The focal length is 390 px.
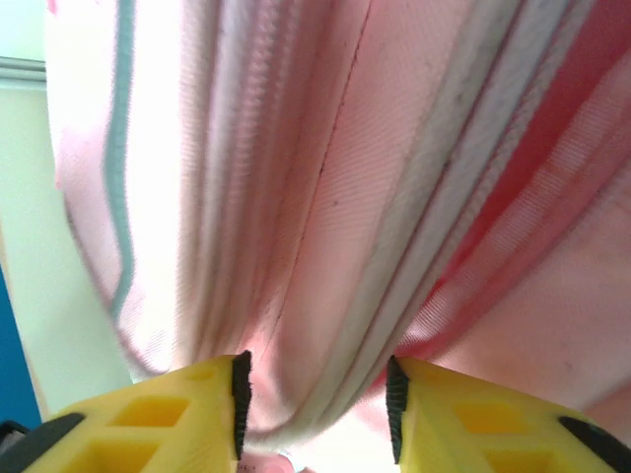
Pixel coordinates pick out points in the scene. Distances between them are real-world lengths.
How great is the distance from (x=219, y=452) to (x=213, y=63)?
72 millimetres

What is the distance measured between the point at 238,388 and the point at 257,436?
0.029 m

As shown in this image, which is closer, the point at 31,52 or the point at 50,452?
the point at 50,452

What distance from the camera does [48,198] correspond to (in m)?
0.676

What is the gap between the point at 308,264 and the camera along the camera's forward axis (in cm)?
9.3

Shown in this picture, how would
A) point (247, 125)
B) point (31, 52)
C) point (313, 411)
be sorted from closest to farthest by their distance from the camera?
point (247, 125), point (313, 411), point (31, 52)

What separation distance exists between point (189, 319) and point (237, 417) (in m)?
0.027

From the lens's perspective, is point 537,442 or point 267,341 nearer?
point 537,442

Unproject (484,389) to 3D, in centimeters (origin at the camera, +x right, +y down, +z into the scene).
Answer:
(3.2, 2.9, 7.3)

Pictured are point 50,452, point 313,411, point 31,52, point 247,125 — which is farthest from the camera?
point 31,52

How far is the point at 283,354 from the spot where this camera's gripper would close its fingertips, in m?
0.014

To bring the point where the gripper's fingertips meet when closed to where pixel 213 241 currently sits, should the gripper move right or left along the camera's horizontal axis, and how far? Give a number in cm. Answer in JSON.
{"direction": "left", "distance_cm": 2.5}

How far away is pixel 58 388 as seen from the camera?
626mm

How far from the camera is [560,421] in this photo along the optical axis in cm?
6.2

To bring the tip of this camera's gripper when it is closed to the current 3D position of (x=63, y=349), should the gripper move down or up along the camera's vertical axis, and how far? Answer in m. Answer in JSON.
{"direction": "down", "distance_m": 0.155}

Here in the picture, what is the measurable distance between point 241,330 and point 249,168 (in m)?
0.047

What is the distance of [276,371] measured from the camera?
0.105m

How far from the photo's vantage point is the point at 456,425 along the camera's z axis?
0.062 metres

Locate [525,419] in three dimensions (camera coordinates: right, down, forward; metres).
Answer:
(0.035, 0.031, 0.064)

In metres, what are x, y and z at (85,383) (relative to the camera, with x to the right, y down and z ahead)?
(-0.387, 0.250, 0.650)

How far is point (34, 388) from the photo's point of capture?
23.86 inches

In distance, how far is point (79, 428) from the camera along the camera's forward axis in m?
0.060

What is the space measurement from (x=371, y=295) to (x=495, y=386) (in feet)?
0.096

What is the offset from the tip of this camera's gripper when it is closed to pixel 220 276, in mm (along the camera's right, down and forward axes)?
(-24, -24, 1)

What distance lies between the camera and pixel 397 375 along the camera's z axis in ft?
0.281

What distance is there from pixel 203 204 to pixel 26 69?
0.822 m
